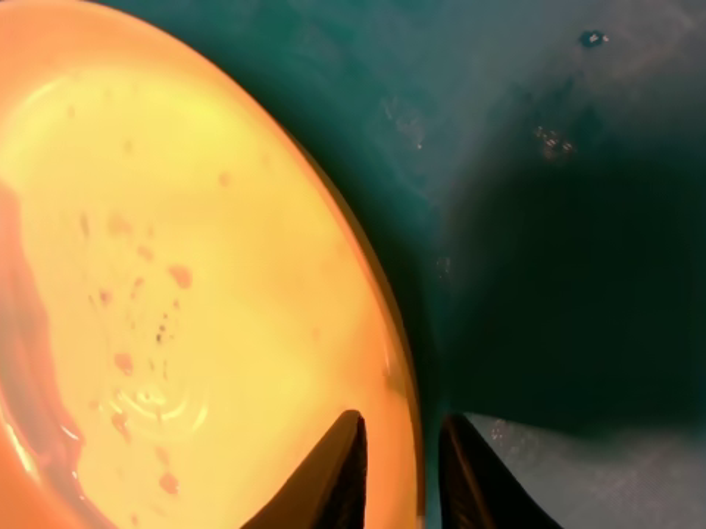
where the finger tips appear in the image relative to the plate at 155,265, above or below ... below
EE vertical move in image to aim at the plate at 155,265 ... up
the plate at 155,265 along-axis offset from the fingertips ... 42 mm
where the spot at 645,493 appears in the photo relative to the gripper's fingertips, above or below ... below
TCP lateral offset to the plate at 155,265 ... left by 65 mm
